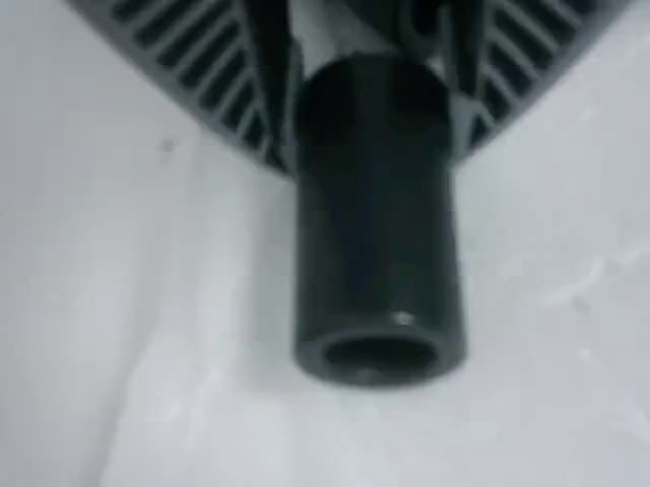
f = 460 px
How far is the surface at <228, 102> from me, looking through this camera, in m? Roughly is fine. 0.10 metres
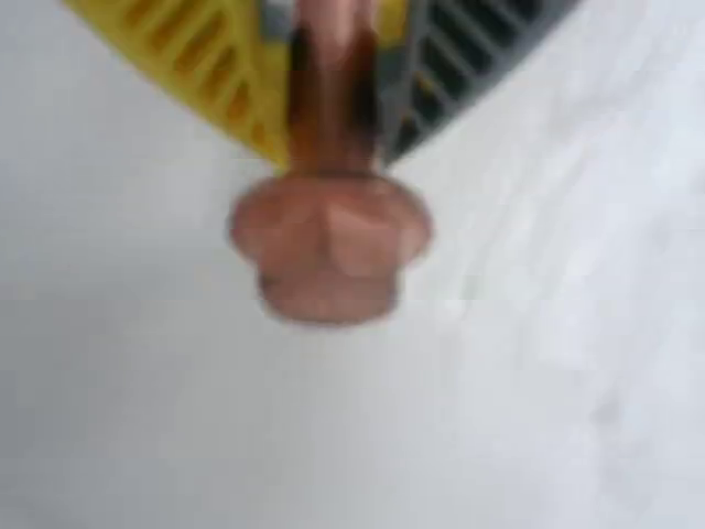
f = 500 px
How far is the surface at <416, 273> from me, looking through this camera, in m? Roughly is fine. 0.19 metres
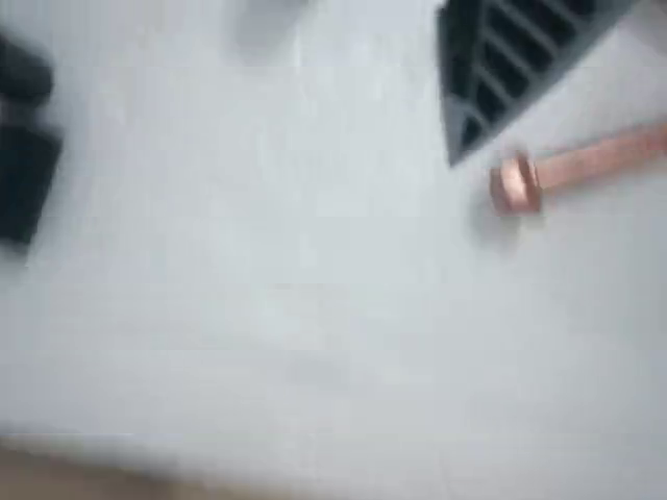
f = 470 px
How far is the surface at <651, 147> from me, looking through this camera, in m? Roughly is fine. 0.23 metres
